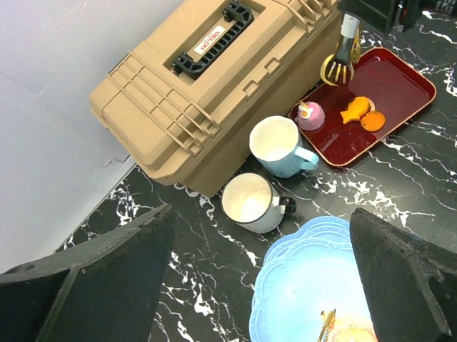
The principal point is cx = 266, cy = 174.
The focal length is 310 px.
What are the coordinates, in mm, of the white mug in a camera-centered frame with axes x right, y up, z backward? (-28, -42, -499)
